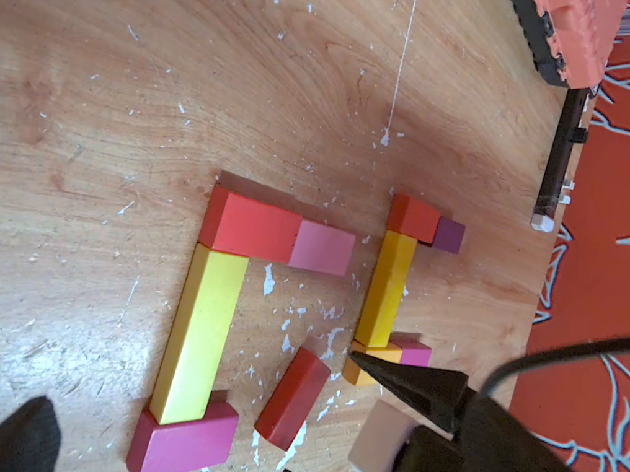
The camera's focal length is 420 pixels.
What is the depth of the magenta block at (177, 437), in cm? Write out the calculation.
Actual size ≈ 6.4 cm
Edges: (128, 451), (238, 422)
Size in pixels = √((238 - 128)² + (451 - 422)²) = 114 px
Depth = focal length × actual size / size in pixels = 420 × 6.4 / 114 = 23.6 cm
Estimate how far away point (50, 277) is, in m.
0.181
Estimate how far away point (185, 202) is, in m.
0.218
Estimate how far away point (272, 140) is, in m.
0.249
